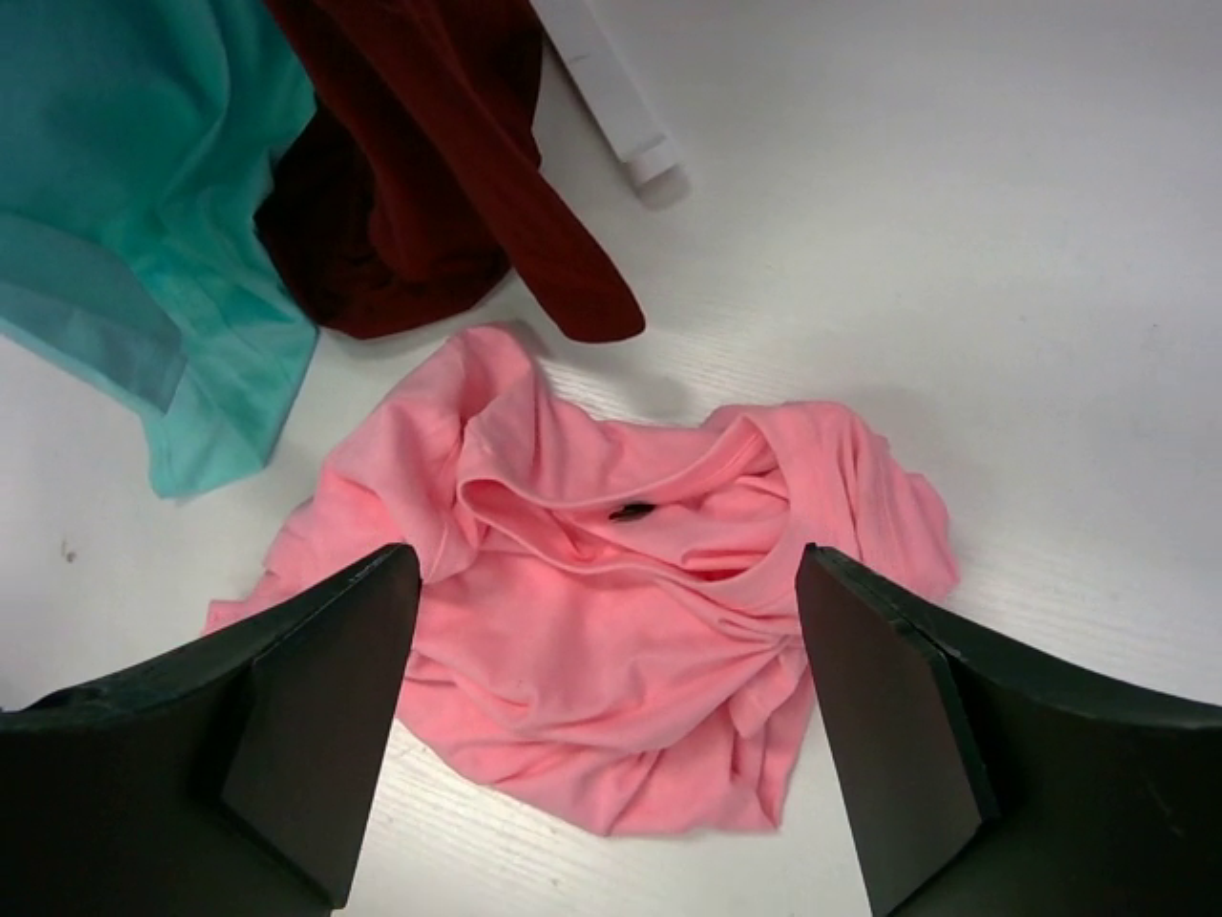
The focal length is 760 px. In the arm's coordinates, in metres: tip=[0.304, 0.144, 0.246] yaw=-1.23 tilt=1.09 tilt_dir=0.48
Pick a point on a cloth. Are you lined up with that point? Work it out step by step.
Cloth: pixel (608, 663)
Where the gripper would land if lowered vertically: (720, 594)
Error right in the picture ≈ -0.057 m
Error up in the picture ≈ -0.030 m
Picture right, in the arm's axes = (cos(yaw), sin(yaw)) = (cos(-1.23), sin(-1.23)) = (0.334, -0.942)
Picture up, in the arm's axes = (-sin(yaw), cos(yaw)) = (0.942, 0.334)
Move = error right · picture right + error up · picture up = -0.057 · (0.334, -0.942) + (-0.030) · (0.942, 0.334) = (-0.047, 0.044) m
Target = tip + move = (0.304, 0.144) + (-0.047, 0.044) = (0.257, 0.188) m
Length of the move = √((-0.047)² + 0.044²) = 0.064 m
Lined up (within 0.02 m)? 0.064 ≥ 0.02, so no
